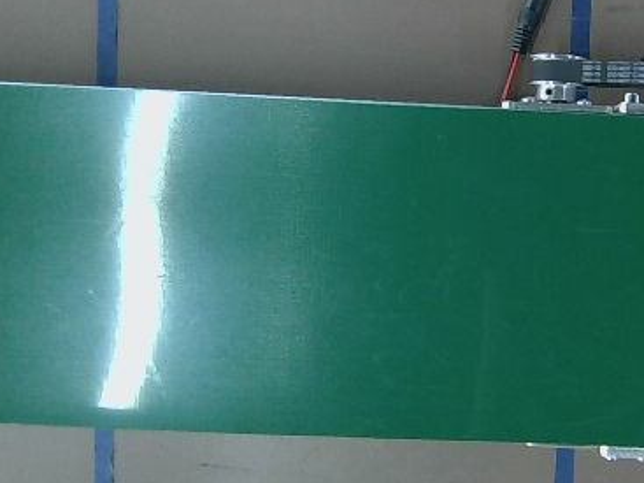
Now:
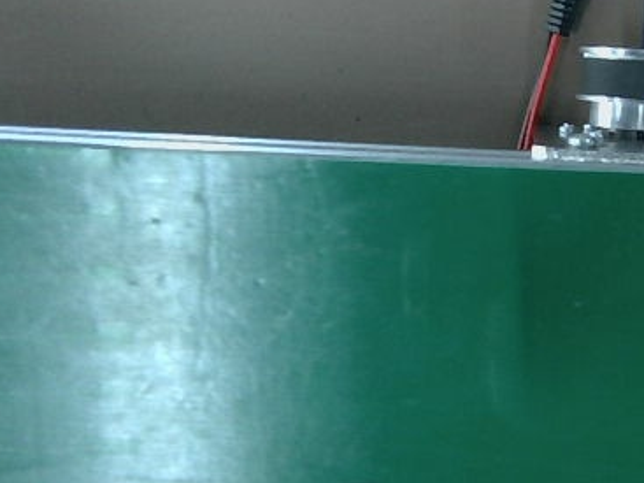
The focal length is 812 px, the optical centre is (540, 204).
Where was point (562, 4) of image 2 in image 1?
[521, 35]
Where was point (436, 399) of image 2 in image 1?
[448, 243]
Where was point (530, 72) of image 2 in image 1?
[503, 76]
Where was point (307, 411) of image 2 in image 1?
[376, 250]
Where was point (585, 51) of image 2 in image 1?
[532, 57]
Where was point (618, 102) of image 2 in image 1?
[552, 84]
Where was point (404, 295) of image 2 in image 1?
[431, 182]
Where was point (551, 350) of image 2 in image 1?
[513, 214]
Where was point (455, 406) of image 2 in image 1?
[459, 247]
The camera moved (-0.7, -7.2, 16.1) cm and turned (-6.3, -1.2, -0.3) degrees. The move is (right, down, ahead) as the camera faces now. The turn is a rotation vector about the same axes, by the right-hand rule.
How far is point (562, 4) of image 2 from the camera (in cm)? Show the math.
In image 1: (521, 35)
Lens distortion: small
Without the rotation = (521, 35) rotated by (6.3, 1.2, 0.3) degrees = (539, -61)
Parallax in y = -61 - 4 = -65 px
Pixels from centre = -61 - 204 = -265 px
Depth = (focal length * move down - pixels from centre * move ahead) / parallax = (812 * (-7.2) - (-265) * 16.1) / (-65) = (-5846.4 - (-4266.5)) / (-65) = -1579.9 / (-65) = 24.3 cm
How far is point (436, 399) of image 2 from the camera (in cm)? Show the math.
In image 1: (448, 243)
Lens distortion: small
Without the rotation = (448, 243) rotated by (6.3, 1.2, 0.3) degrees = (465, 153)
Parallax in y = 153 - 399 = -246 px
Pixels from centre = 153 - 204 = -51 px
Depth = (focal length * move down - pixels from centre * move ahead) / parallax = (812 * (-7.2) - (-51) * 16.1) / (-246) = (-5846.4 - (-821.1)) / (-246) = -5025.3 / (-246) = 20.4 cm
